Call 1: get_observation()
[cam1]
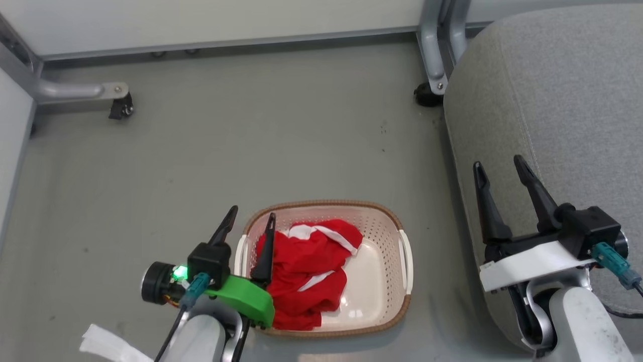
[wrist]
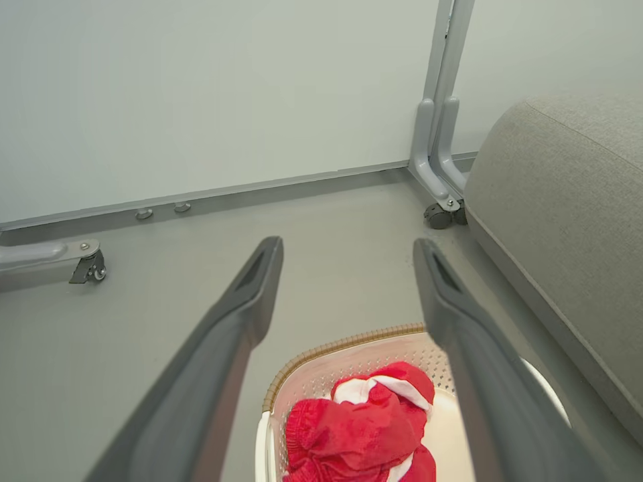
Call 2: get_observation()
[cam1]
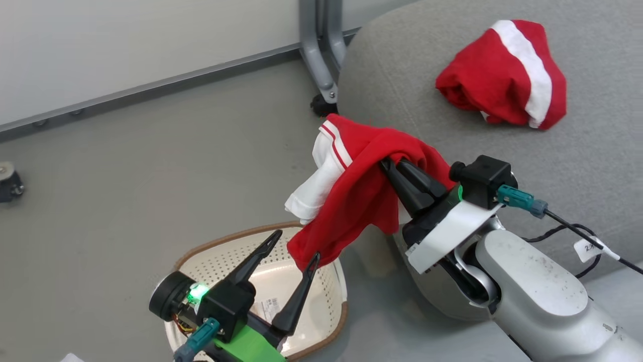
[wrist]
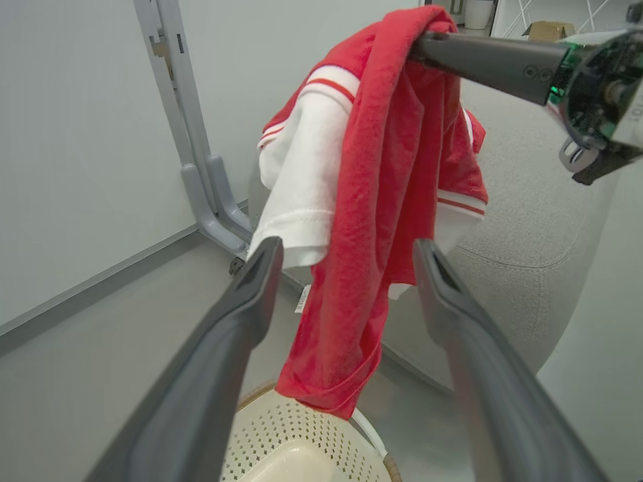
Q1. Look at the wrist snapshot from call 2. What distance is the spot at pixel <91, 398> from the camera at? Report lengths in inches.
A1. 24.1

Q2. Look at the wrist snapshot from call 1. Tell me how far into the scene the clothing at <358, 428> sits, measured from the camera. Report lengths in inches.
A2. 13.7

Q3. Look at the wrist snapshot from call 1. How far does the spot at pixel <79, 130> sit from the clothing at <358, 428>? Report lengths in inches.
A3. 28.7

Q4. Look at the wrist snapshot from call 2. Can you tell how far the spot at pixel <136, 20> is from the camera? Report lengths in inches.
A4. 24.8

